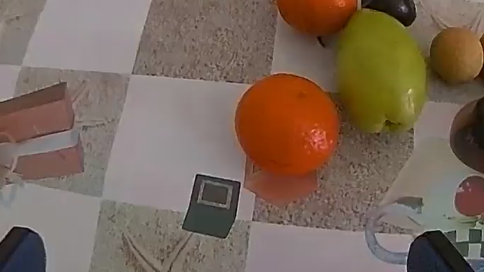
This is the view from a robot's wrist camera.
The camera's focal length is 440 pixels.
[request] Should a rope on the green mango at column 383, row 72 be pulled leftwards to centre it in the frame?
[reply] Yes
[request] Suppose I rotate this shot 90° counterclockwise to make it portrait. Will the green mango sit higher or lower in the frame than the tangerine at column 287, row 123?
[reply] Higher
